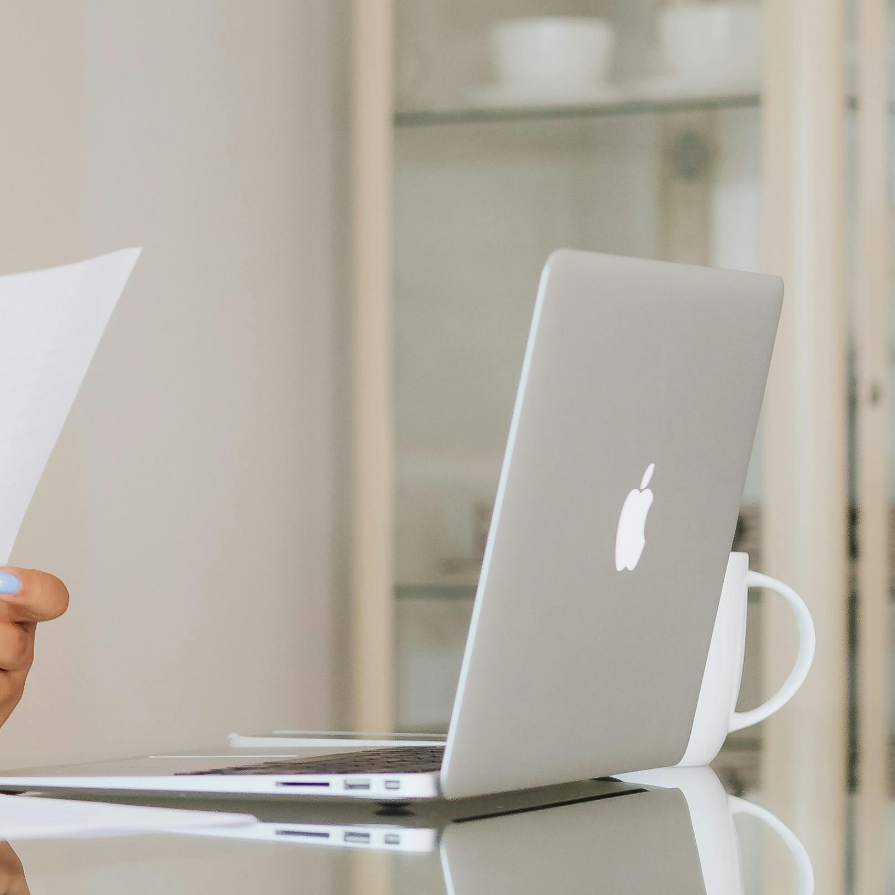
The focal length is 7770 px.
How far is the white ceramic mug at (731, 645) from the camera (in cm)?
381.4
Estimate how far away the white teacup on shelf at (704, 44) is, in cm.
492.0
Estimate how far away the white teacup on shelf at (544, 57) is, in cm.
500.9
